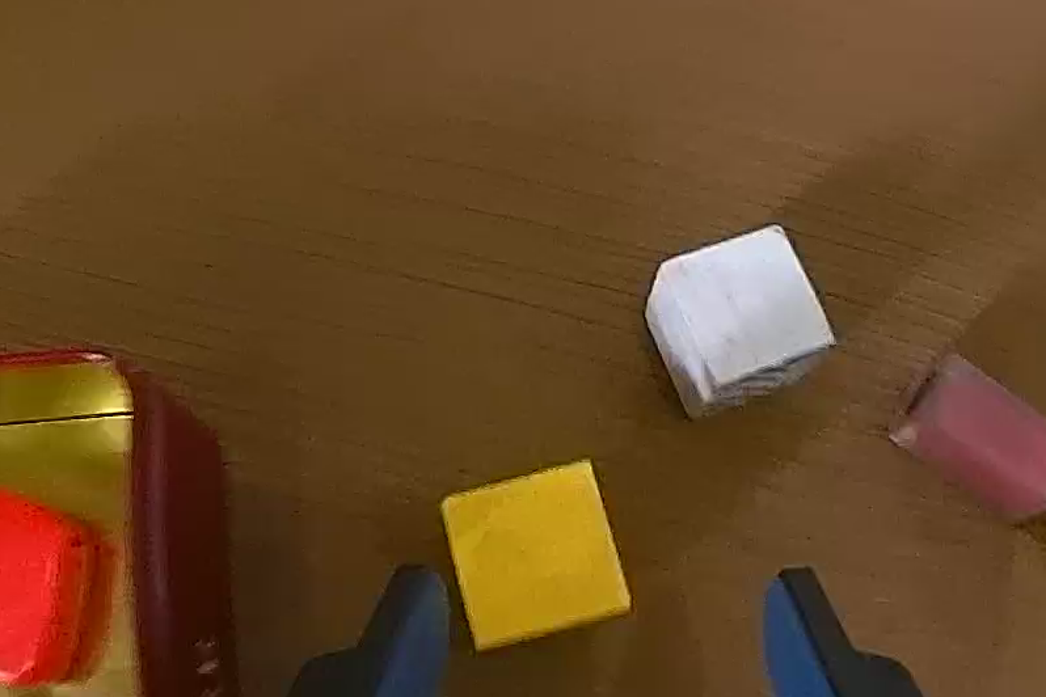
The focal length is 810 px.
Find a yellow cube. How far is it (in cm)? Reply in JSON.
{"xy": [539, 558], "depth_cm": 16.8}
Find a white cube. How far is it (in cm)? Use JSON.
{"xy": [738, 319], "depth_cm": 19.0}
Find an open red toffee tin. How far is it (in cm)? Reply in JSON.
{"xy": [185, 512], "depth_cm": 16.1}
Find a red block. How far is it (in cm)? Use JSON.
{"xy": [8, 584], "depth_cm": 15.1}
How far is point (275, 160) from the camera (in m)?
0.229
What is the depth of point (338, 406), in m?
0.206
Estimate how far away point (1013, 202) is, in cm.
25.2
